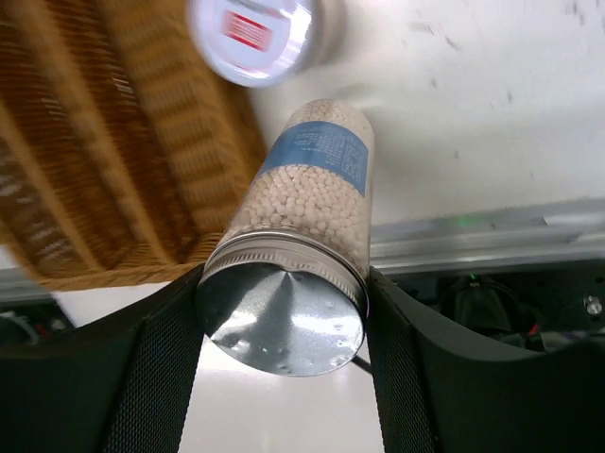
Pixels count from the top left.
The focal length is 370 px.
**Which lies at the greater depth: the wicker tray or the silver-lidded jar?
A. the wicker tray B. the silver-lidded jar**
A

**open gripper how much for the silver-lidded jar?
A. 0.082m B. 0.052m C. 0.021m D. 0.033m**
B

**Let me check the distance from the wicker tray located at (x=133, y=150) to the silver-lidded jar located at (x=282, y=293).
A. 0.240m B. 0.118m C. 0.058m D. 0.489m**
A

